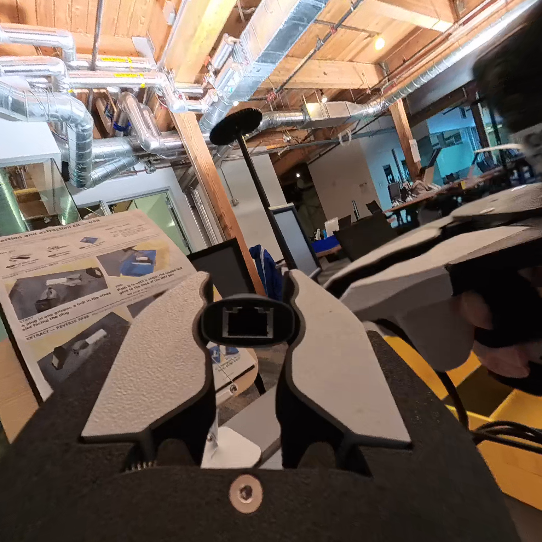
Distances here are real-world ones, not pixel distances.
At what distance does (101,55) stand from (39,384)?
3.20 m

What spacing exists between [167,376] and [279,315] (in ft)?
0.12

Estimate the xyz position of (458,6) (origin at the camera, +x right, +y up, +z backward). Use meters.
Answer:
(2.846, 4.035, -5.029)

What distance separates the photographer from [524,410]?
39.0cm

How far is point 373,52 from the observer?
211.94 inches

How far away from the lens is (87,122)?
2.44 meters

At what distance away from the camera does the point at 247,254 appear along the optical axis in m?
3.33

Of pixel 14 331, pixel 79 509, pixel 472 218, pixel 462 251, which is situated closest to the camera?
pixel 79 509

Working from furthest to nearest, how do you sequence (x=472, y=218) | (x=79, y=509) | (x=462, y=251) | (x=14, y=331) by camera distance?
(x=14, y=331) → (x=472, y=218) → (x=462, y=251) → (x=79, y=509)

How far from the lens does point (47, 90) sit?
2310 mm

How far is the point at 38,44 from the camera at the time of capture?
6.923 ft

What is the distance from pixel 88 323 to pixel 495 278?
0.46 m

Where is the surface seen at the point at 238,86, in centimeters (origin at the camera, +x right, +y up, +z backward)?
(-34.1, 180.2, -297.4)

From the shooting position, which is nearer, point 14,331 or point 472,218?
point 472,218

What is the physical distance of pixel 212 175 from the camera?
3.21m

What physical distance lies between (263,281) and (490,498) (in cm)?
352.5

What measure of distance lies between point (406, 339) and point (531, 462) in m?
0.23

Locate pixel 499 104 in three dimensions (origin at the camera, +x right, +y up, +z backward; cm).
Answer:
(12.2, 8.8, -17.3)

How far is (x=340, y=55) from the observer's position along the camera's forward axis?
5.02 meters

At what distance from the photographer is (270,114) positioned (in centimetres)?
441.2

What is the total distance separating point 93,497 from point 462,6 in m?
7.04

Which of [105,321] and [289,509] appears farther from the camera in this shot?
[105,321]
